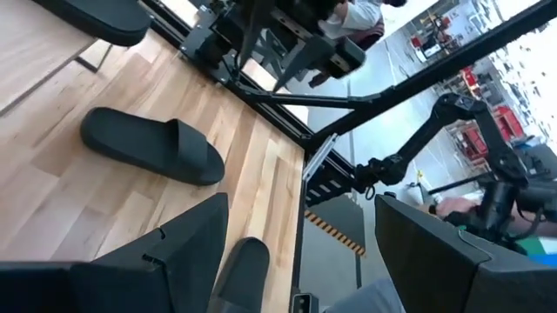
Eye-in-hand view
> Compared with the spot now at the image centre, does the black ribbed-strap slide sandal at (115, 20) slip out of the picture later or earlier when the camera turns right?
earlier
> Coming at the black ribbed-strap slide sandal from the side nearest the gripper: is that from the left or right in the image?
right
